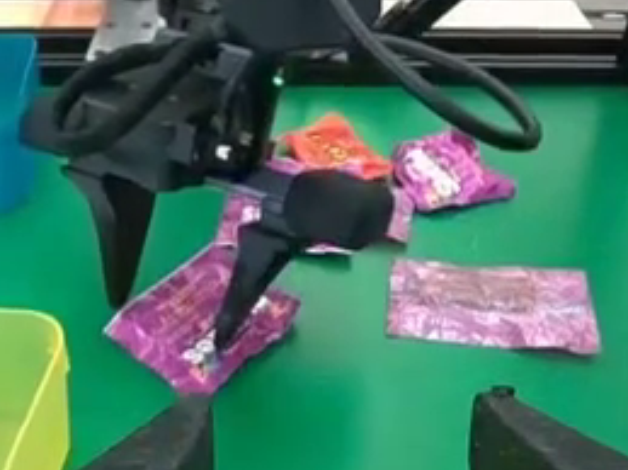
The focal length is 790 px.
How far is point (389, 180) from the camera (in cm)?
52.1
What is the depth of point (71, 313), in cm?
42.9
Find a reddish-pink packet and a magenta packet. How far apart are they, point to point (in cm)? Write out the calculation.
Reddish-pink packet: pixel (161, 325), depth ≈ 41.6 cm
Magenta packet: pixel (457, 304), depth ≈ 43.4 cm
Difference in the image plane ≈ 16.1 cm
Depth difference = 43.4 - 41.6 = 1.8 cm
Straight-line distance = √(difference in the image plane² + depth difference²) = √(16.1² + 1.8²) = 16.2 cm
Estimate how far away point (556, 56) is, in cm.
63.8
